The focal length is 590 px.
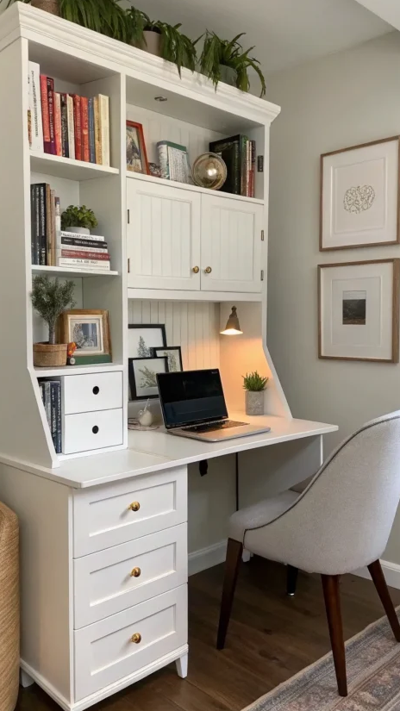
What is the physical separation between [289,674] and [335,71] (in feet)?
8.86

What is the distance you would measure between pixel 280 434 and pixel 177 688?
3.28ft

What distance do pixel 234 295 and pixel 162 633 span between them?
4.68 ft

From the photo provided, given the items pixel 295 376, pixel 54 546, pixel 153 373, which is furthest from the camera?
pixel 295 376

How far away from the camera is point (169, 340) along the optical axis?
2.83 meters

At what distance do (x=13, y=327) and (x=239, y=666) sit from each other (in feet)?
4.83

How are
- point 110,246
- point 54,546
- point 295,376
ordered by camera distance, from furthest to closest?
point 295,376 > point 110,246 > point 54,546

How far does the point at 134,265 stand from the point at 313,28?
1419 millimetres

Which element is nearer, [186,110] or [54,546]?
[54,546]

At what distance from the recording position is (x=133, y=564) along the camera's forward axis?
191 cm

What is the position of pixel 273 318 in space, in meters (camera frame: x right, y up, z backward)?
(0.41, 0.20, -3.31)

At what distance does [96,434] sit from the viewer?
2086 mm

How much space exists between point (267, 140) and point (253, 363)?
1.04 meters

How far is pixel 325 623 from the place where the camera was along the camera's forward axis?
2.48m

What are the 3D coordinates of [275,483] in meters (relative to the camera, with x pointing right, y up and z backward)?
(0.37, -0.63, -2.92)

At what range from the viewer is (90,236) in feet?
6.95

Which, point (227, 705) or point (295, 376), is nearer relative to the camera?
point (227, 705)

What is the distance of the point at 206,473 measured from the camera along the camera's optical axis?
3.04m

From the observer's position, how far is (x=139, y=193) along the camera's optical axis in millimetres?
2298

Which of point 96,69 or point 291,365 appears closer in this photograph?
point 96,69

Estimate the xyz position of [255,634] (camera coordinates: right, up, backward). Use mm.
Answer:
(226, -1134, -2391)

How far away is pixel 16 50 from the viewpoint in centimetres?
189

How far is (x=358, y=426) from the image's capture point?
2.95 meters
